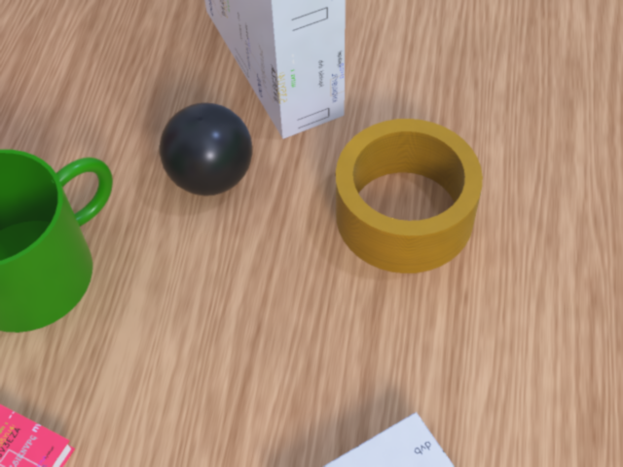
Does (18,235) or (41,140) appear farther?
(41,140)

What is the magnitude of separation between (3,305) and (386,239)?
251mm

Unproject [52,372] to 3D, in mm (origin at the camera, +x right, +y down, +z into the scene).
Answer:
(-170, 91, 595)

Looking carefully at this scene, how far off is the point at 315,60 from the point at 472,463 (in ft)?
0.97

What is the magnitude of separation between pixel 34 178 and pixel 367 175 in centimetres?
23.3

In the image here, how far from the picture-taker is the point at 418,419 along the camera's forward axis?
542mm

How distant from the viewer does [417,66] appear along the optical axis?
2.415 feet

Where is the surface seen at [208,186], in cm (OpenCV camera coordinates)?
(-7.2, -3.3, 63.3)

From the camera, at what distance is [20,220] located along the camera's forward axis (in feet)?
2.15

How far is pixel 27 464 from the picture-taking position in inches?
21.46

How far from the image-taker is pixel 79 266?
23.92 inches

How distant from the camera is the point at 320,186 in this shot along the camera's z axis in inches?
26.47

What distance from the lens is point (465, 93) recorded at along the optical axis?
719mm

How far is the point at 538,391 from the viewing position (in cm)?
57.9

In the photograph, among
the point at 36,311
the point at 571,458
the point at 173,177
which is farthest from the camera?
the point at 173,177

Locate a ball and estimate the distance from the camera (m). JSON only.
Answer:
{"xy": [205, 149], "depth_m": 0.619}

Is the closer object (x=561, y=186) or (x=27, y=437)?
(x=27, y=437)

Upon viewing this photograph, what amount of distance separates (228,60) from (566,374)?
1.200ft
